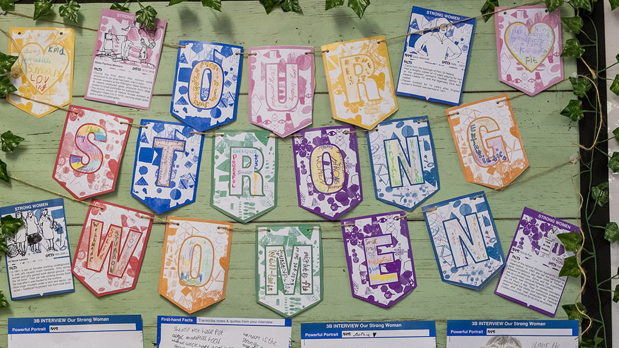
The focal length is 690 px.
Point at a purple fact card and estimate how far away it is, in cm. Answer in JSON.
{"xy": [536, 263], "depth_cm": 153.9}
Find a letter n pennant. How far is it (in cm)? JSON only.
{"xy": [464, 240], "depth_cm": 153.3}
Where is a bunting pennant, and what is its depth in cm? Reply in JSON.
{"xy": [379, 258], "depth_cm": 153.5}
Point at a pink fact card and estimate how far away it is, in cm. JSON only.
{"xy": [125, 60], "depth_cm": 153.7}
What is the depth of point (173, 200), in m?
1.529
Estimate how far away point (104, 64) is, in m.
1.537
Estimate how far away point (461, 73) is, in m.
1.540
